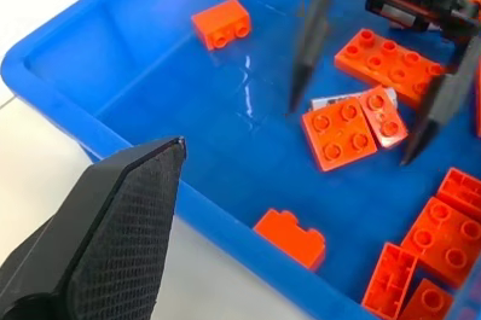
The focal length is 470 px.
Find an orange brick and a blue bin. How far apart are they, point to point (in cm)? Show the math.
Orange brick: at (337, 131), depth ~ 22.8 cm
Blue bin: at (117, 70), depth ~ 25.5 cm
Offset in the image plane ~ 12.2 cm
Depth offset = 25.5 - 22.8 = 2.7 cm
Straight-line distance = sqrt(offset in the image plane**2 + depth offset**2) = sqrt(12.2**2 + 2.7**2) = 12.5 cm
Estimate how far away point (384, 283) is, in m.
0.189
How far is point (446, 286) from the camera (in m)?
0.195
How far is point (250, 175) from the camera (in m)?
0.232
